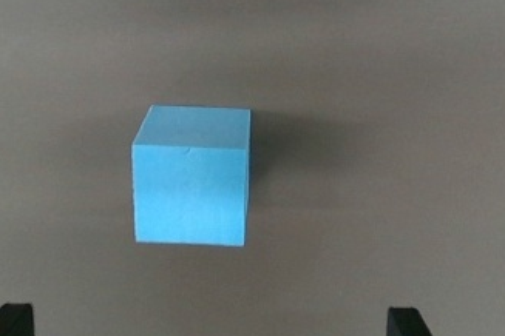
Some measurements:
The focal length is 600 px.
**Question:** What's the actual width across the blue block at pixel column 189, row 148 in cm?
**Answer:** 5.9

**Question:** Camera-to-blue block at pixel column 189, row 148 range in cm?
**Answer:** 30.8

